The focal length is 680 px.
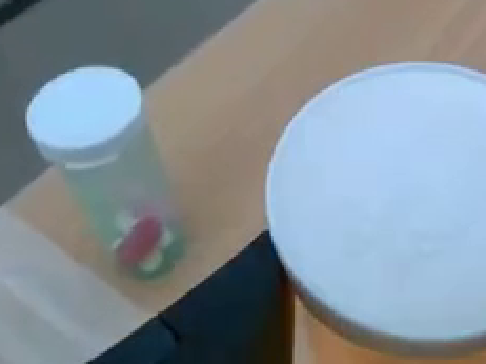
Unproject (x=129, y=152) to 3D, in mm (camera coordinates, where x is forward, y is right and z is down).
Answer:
(167, -26, -7)

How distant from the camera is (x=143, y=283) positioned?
0.203m

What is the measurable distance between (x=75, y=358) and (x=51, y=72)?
156.4 centimetres

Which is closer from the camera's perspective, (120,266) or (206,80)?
(120,266)

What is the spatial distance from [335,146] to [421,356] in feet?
0.101

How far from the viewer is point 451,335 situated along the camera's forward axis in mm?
81

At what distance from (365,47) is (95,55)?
1.514 m

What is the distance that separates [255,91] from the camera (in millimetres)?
246

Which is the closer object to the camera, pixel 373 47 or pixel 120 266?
pixel 120 266

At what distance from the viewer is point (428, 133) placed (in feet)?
0.311

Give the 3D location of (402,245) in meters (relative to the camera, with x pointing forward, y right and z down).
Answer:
(0.087, 0.021, 0.008)

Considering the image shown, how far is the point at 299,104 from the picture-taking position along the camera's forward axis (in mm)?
239

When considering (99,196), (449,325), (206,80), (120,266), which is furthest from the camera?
(206,80)

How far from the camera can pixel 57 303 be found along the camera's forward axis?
20.2 centimetres

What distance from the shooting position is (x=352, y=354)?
96 mm

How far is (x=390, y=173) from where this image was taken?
0.093 meters

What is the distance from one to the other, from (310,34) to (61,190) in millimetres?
107

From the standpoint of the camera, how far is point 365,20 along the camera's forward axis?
0.263 metres

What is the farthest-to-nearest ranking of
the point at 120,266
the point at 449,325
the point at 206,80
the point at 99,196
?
the point at 206,80, the point at 120,266, the point at 99,196, the point at 449,325

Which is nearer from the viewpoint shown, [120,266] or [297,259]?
[297,259]

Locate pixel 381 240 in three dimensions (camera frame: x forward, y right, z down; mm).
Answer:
(88, 18, 8)

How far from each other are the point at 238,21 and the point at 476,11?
9.5 centimetres

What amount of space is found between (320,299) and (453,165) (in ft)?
0.086
